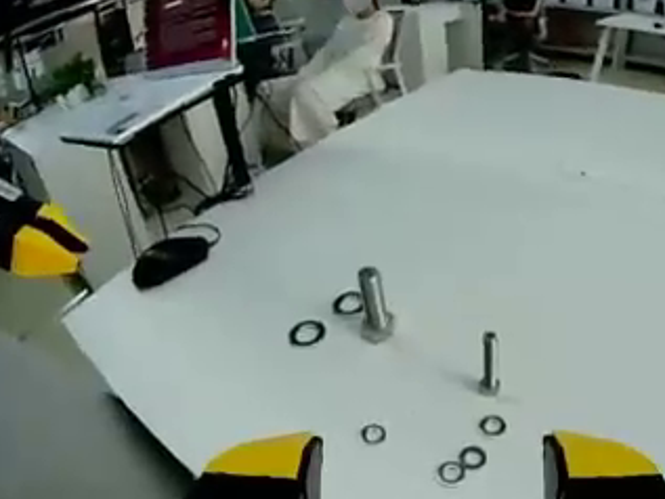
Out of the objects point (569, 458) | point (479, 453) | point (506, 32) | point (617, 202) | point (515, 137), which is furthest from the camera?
point (506, 32)

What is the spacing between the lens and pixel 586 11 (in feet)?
14.779

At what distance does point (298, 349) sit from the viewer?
1.269 feet

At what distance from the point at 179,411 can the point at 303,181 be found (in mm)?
415

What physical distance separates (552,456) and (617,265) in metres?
0.372

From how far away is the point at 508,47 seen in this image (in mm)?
4094

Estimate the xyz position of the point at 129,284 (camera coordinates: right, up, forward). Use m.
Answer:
(-0.269, -0.046, 0.533)

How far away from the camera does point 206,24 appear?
70.5 cm

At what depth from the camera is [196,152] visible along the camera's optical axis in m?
2.196

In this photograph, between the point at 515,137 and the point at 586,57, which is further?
the point at 586,57

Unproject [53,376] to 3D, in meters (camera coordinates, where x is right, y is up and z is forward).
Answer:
(-0.324, -0.142, 0.413)

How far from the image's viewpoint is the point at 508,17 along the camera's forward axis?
400.2cm

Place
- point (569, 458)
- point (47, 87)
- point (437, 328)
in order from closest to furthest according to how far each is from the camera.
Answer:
point (569, 458)
point (437, 328)
point (47, 87)

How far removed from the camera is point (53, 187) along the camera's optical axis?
1659 mm

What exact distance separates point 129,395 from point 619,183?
2.109ft

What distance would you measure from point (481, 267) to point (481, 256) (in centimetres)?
1.9

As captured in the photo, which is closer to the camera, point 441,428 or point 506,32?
point 441,428

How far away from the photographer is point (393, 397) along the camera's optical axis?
32.2 centimetres

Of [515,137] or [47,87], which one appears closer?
[515,137]

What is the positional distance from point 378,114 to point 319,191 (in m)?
0.343

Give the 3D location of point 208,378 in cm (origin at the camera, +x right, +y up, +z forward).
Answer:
(-11.5, -11.6, 37.7)

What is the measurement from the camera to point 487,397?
30.0cm

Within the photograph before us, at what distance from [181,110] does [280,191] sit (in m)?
0.206
